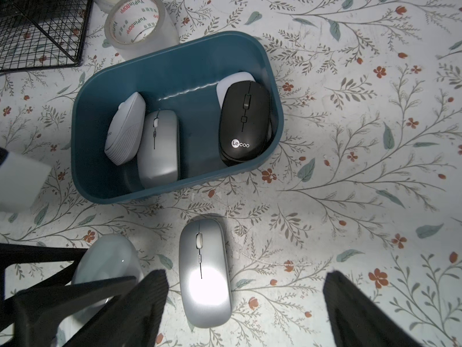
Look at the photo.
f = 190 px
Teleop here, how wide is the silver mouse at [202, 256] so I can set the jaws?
Around 5.6 cm.
